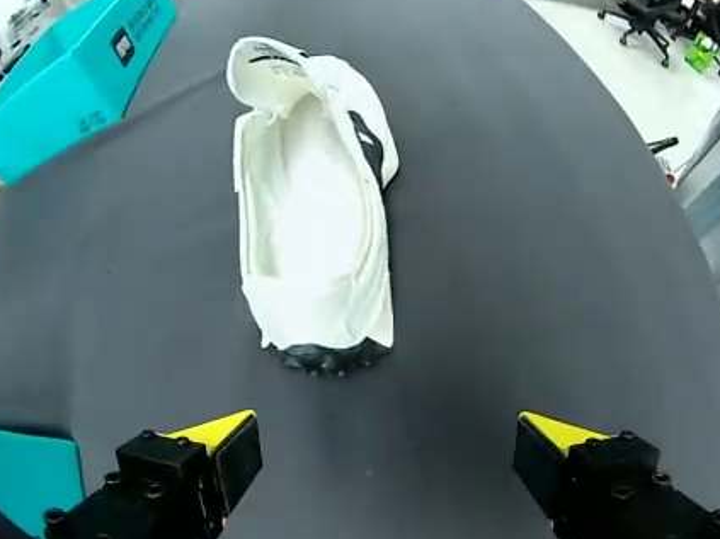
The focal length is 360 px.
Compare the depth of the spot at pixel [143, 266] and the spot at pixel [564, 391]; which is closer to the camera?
The spot at pixel [564, 391].

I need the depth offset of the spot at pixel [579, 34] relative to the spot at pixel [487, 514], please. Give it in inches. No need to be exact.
~59 inches.

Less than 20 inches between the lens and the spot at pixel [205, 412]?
Yes.

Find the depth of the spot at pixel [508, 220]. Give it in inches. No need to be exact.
~11 inches.

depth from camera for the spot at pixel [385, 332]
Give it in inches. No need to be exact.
~9 inches.

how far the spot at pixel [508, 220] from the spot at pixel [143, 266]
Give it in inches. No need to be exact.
~13 inches.

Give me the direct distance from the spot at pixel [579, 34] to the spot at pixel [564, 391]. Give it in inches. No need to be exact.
~101 inches.

